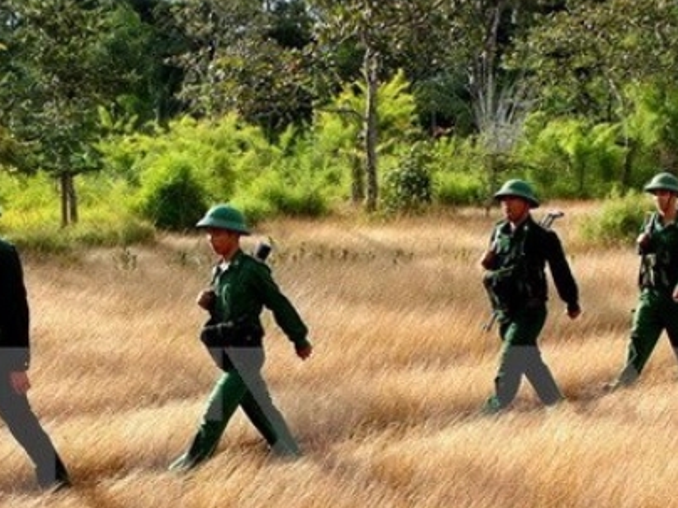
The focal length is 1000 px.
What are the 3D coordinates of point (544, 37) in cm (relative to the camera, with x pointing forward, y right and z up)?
(2788, 578, 608)

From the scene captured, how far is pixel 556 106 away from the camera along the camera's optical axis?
31.5 meters

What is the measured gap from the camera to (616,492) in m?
4.66

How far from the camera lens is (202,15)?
3546 centimetres

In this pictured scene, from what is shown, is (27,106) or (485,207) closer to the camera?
(27,106)

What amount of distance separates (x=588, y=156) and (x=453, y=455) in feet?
76.6

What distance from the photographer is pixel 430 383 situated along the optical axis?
7725mm

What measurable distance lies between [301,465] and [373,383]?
244 centimetres

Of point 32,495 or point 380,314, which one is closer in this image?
point 32,495

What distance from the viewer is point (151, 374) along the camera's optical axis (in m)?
8.32

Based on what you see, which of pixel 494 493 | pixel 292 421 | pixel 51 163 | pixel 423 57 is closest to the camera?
pixel 494 493

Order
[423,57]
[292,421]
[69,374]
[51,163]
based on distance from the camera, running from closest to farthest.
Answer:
[292,421] < [69,374] < [51,163] < [423,57]

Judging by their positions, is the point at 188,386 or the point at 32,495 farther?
the point at 188,386

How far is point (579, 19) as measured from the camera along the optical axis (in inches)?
1078

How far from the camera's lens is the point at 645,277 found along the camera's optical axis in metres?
7.56

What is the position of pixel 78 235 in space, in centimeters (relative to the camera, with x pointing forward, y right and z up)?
(1832, -467, 32)

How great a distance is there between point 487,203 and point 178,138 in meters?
7.61

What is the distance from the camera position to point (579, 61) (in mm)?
27667

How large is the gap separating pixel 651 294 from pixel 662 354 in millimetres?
1554

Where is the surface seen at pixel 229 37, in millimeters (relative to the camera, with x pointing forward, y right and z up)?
(33307, -3579, 7094)

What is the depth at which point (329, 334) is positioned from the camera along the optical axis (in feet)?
31.3

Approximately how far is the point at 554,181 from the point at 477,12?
568 cm

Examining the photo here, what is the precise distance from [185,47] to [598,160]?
59.6ft
